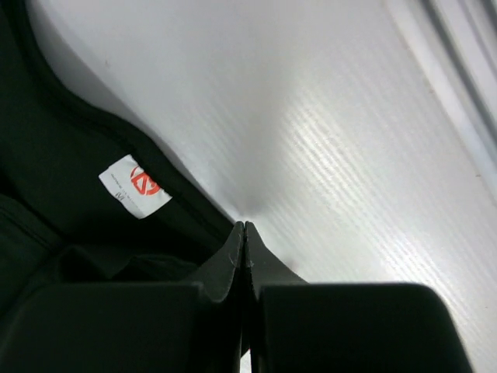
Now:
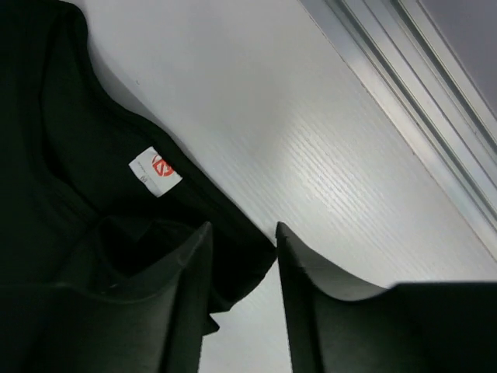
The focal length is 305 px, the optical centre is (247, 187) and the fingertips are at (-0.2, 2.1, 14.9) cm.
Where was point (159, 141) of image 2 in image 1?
[140, 149]
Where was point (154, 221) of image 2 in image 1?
[134, 257]
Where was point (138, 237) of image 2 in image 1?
[113, 273]
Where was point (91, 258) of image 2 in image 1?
[53, 292]
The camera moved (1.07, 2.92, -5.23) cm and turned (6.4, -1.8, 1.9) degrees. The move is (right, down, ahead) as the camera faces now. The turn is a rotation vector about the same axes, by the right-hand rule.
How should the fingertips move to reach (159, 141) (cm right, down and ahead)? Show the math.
Match in image 1: (140, 149)
Lens distortion: small
Corrected for the turn = (140, 149) rotated by (-6.4, 1.8, -1.9) degrees = (151, 187)
Disparity in y = 187 − 141 = 46 px
Pixels from centre = 187 − 187 = 0 px
Depth = (focal length × move down − pixels from centre × move ahead) ÷ disparity = (305 × 2.92 − 0 × (-5.23)) ÷ 46 = (890.6 − 0) ÷ 46 = 890.6 ÷ 46 = 19.4 cm
Right of the camera = (x − centre x) × depth ÷ focal length = (159 − 247) × 19.4 ÷ 305 = -5.6 cm
Down from the camera = (y − centre y) × depth ÷ focal length = (141 − 187) × 19.4 ÷ 305 = -2.9 cm
Offset = (right, down, depth) − fingertips = (-5.6, -2.9, 19.4) − (-0.2, 2.1, 14.9) = (-5.4, -5.0, 4.5) cm
Is that point where the fingertips would close? no
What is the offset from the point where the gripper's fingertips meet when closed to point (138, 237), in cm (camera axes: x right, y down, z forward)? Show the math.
Match in image 1: (113, 273)
Lens distortion: small
Corrected for the turn = (113, 273) rotated by (-6.4, 1.8, -1.9) degrees = (123, 314)
Disparity in y = 314 − 237 = 77 px
Pixels from centre = 314 − 187 = 127 px
Depth = (focal length × move down − pixels from centre × move ahead) ÷ disparity = (305 × 2.92 − 127 × (-5.23)) ÷ 77 = (890.6 − (-664.21)) ÷ 77 = 1554.81 ÷ 77 = 20.2 cm
Right of the camera = (x − centre x) × depth ÷ focal length = (138 − 247) × 20.2 ÷ 305 = -7.2 cm
Down from the camera = (y − centre y) × depth ÷ focal length = (237 − 187) × 20.2 ÷ 305 = 3.3 cm
Offset = (right, down, depth) − fingertips = (-7.2, 3.3, 20.2) − (-0.2, 2.1, 14.9) = (-7.0, 1.2, 5.3) cm
Is that point where the fingertips would close? no
